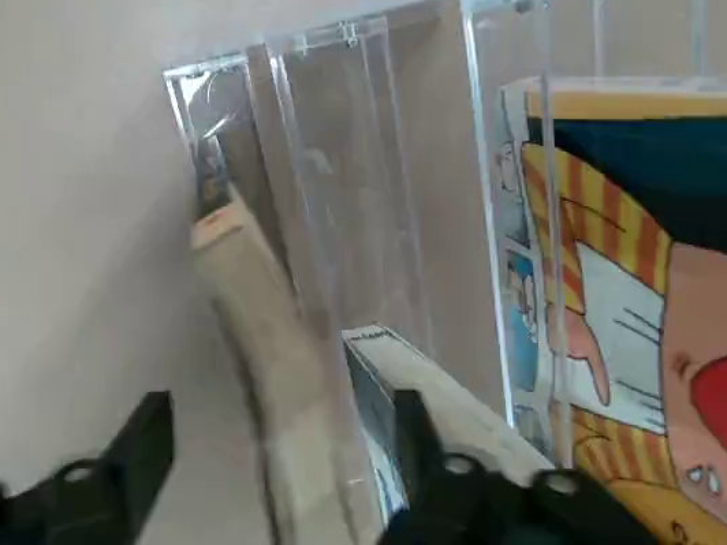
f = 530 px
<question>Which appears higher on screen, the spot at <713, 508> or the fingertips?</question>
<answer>the fingertips</answer>
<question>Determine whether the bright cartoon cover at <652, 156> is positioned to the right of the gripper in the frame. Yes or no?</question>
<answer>yes</answer>
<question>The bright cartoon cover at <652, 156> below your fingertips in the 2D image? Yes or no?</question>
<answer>no</answer>
